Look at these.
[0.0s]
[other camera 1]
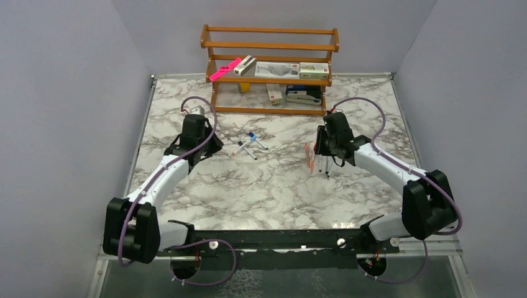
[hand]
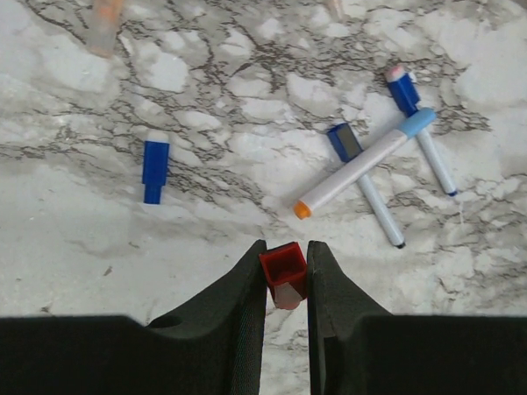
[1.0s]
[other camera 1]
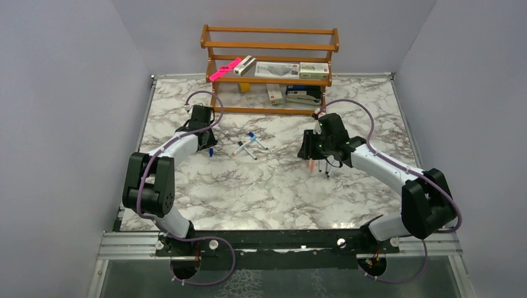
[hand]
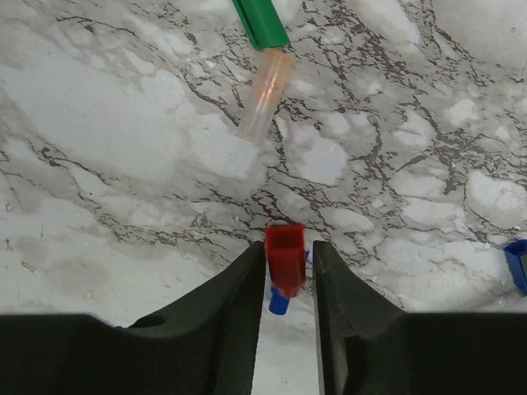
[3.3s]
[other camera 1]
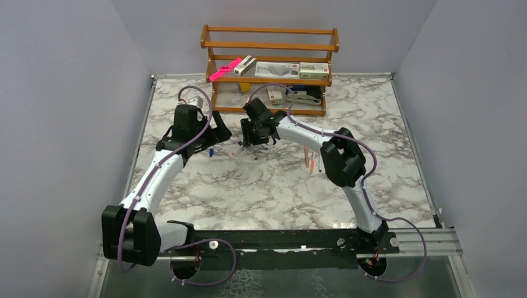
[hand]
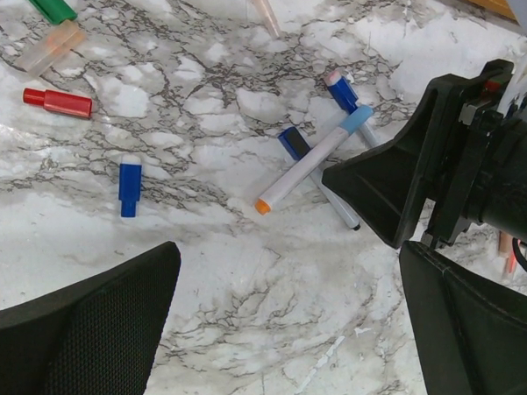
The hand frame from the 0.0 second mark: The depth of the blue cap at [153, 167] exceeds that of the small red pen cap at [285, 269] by 3.6 inches.
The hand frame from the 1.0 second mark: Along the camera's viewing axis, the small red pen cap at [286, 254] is 6.2 inches out.
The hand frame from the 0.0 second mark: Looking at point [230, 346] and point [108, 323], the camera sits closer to point [108, 323].
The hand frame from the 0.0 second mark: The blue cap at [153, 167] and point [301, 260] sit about 4.8 inches from each other.
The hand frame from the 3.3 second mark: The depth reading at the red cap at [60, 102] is 9.2 inches.
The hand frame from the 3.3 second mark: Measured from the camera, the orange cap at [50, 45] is 9.2 inches away.
